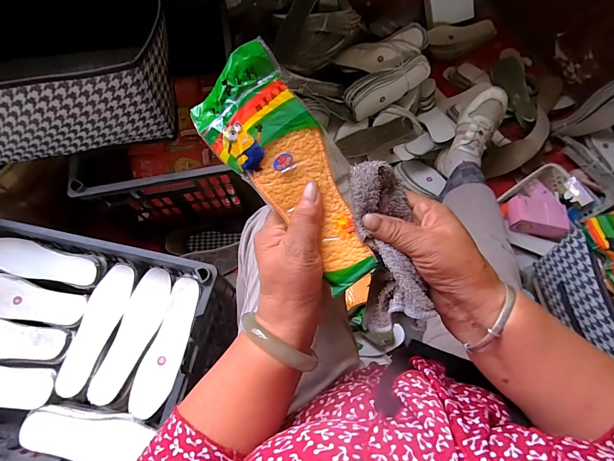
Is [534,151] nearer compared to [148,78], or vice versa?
[148,78]

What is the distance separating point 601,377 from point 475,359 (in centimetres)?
8.3

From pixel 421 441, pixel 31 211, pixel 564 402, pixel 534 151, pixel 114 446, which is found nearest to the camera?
pixel 421 441

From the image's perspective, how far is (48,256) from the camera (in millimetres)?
653

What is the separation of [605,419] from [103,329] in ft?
2.21

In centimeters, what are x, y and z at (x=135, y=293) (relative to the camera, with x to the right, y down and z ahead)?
(-30.9, 11.3, 62.2)

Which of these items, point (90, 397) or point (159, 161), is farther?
point (159, 161)

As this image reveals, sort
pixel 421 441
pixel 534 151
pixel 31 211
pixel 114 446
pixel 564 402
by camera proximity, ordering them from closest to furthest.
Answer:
pixel 421 441, pixel 564 402, pixel 114 446, pixel 31 211, pixel 534 151

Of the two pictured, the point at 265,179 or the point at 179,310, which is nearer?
the point at 265,179

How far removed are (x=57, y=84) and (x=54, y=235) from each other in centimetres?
25.5

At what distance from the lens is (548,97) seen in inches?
42.06

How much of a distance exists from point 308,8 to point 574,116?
78.6 centimetres

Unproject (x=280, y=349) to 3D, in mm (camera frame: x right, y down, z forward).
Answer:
(-20, 93, 273)

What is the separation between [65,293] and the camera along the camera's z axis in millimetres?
638

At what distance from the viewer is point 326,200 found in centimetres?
29.5

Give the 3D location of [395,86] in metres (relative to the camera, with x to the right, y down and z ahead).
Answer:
(0.234, -0.381, 0.921)

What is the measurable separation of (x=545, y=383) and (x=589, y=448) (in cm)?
5.3

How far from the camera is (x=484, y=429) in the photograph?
0.729ft

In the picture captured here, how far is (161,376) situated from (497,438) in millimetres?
494

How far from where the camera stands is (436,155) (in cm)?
94.5

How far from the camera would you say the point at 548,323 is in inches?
10.23

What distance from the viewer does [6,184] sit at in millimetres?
674

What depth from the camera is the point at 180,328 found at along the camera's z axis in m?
0.58
